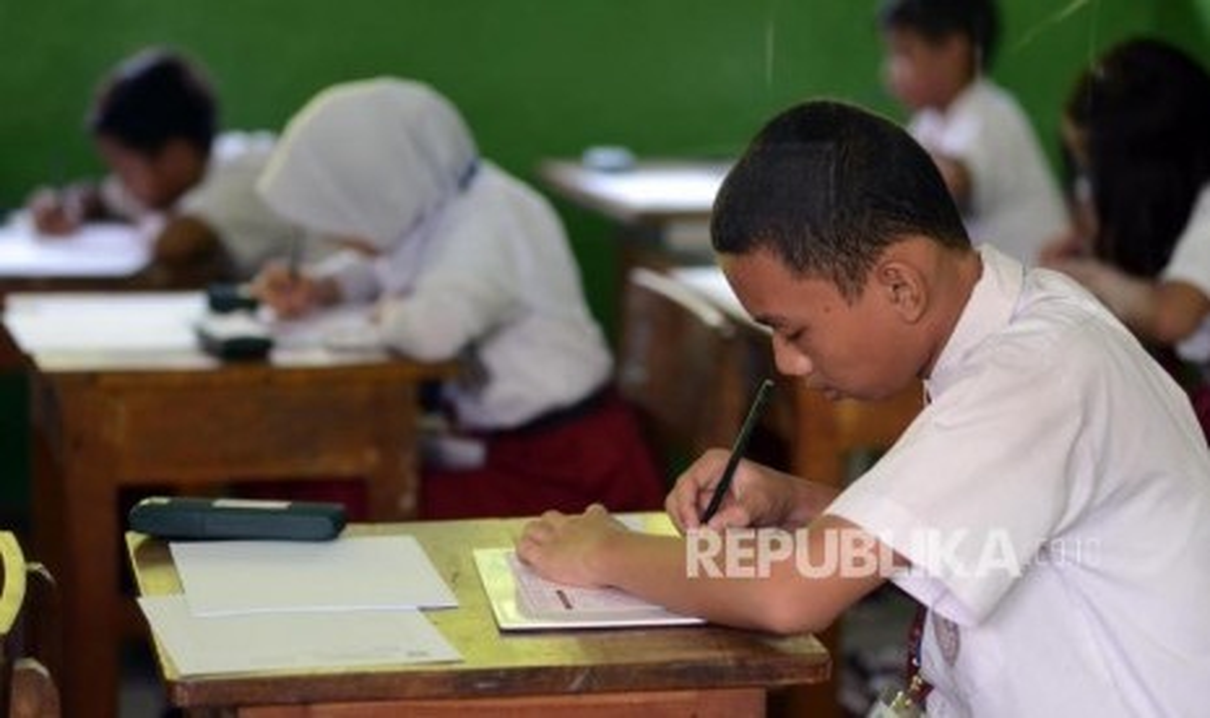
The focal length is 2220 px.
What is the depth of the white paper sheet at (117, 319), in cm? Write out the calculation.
Opposite edges: (3, 314), (200, 314)
Physical size ≈ 28.8 cm
Size in pixels = 200 − 3 = 197 px
Distance from the camera = focal length × physical size ÷ size in pixels = 2220 × 28.8 ÷ 197 = 324.5 cm
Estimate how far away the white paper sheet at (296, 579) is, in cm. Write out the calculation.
Opposite edges: (179, 578), (437, 570)
Physical size ≈ 21.4 cm
Size in pixels = √((437 − 179)² + (578 − 570)²) = 258 px
Distance from the camera = focal length × physical size ÷ size in pixels = 2220 × 21.4 ÷ 258 = 184.1 cm
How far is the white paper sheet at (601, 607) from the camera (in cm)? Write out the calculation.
Opposite edges: (477, 549), (688, 625)
Physical size ≈ 17.8 cm
Size in pixels = √((688 − 477)² + (625 − 549)²) = 224 px
Distance from the camera = focal length × physical size ÷ size in pixels = 2220 × 17.8 ÷ 224 = 176.4 cm
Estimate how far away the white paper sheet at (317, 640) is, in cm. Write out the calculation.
Opposite edges: (151, 633), (443, 636)
Physical size ≈ 22.0 cm
Size in pixels = √((443 − 151)² + (636 − 633)²) = 292 px
Distance from the camera = focal length × physical size ÷ size in pixels = 2220 × 22.0 ÷ 292 = 167.3 cm
